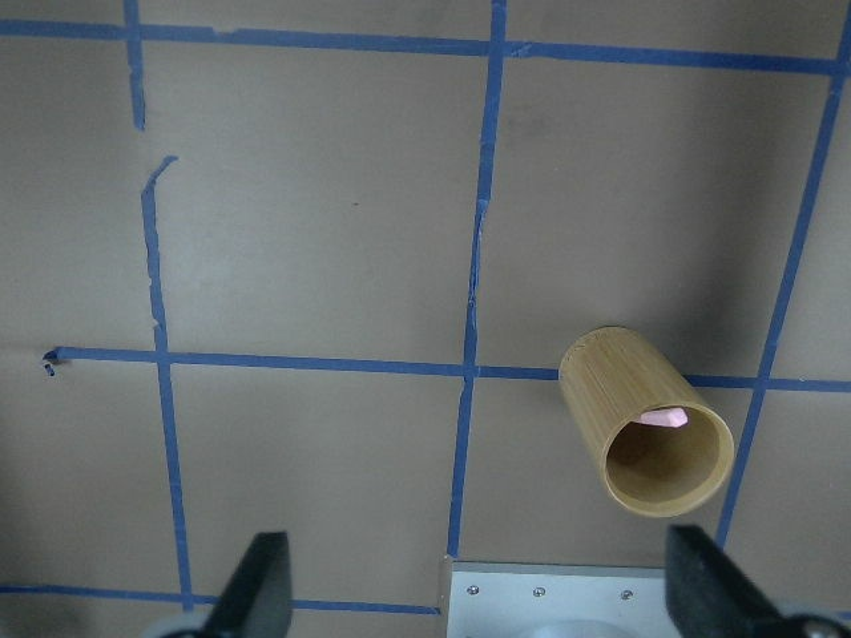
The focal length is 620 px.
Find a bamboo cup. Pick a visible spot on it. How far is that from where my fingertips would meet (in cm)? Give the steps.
Where the fingertips would meet: at (473, 541), depth ≈ 16.0 cm
Bamboo cup: at (657, 471), depth ≈ 42.2 cm
Ahead = object depth − fingertip depth = 42.2 − 16.0 = 26.2 cm
Right of the fingertips ≈ 14.5 cm
Down from the fingertips ≈ 4.6 cm
Straight-line distance = √(ahead² + right² + down²) = √(26.2² + 14.5² + 4.6²) = 30.3 cm
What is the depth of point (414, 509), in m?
0.540
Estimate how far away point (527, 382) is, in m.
0.499
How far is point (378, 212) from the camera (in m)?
0.453
